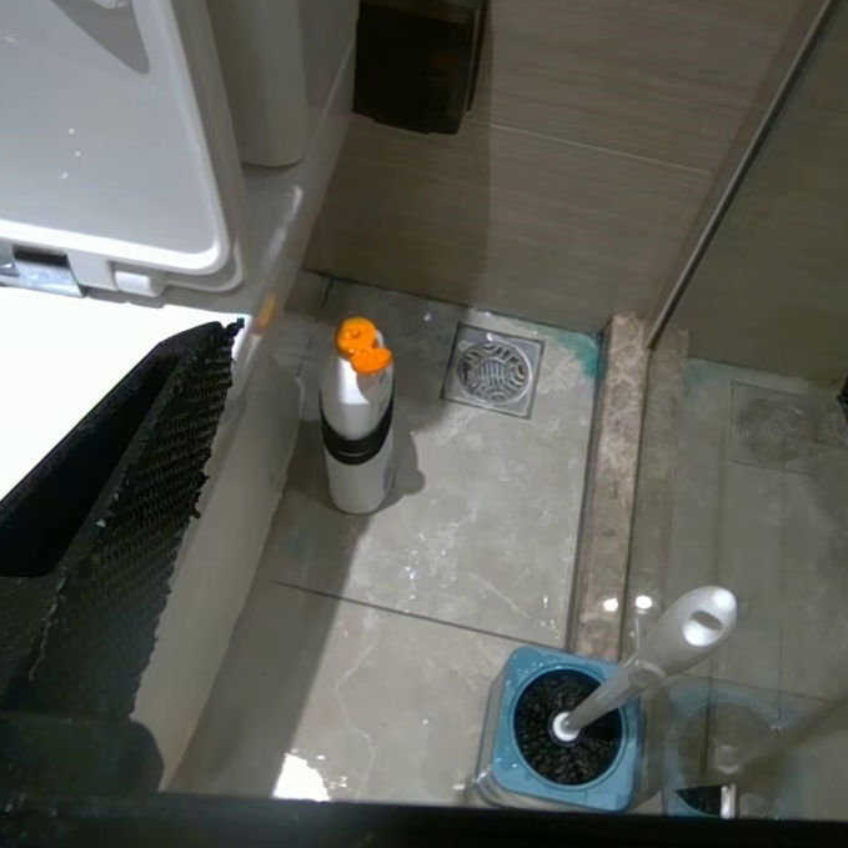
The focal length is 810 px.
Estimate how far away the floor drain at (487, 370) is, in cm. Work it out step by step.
Real size: about 9.9 cm
Endpoints: (448, 362), (536, 380)
Size in pixels = sqrt((536 - 448)^2 + (380 - 362)^2) = 90 px
Distance from the camera = focal length * real size / size in pixels = 810 * 9.9 / 90 = 89.1 cm
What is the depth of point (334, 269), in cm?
90.0
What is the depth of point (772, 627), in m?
0.749
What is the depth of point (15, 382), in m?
0.388
